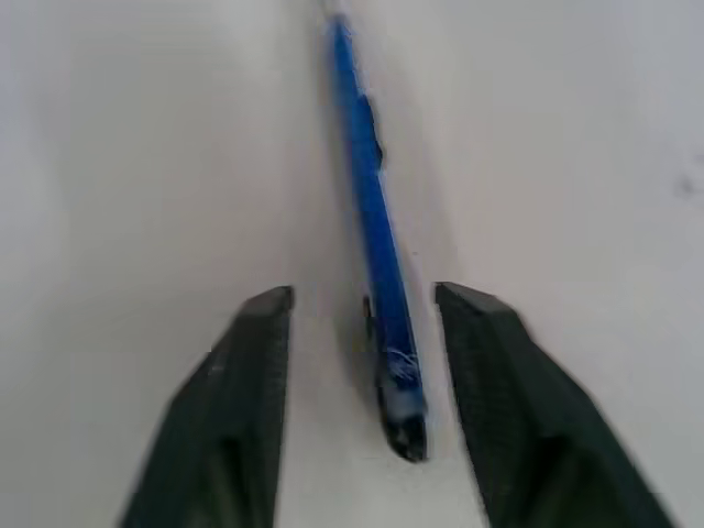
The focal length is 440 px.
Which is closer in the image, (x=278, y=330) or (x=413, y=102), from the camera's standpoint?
(x=278, y=330)

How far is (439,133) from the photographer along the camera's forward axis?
117 mm

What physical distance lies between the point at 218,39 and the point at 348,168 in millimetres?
51

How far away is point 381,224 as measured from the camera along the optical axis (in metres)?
0.098

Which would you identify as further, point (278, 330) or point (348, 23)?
point (348, 23)

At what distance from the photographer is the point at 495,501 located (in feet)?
0.229

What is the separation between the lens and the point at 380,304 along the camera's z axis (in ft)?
0.304

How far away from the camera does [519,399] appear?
62mm

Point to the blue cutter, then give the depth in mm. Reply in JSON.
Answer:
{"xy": [370, 209], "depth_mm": 100}

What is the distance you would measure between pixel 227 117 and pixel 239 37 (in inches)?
0.94

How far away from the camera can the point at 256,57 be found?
116 mm

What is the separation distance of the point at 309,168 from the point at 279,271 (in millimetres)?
28

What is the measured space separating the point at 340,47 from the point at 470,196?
2.01 inches

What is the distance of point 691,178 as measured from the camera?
0.131m

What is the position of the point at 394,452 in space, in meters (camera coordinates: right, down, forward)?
(0.011, 0.041, 0.093)

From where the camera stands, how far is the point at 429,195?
11.4cm

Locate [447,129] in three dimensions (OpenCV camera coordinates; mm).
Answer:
(28, -37, 118)

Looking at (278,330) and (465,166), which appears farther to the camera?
(465,166)
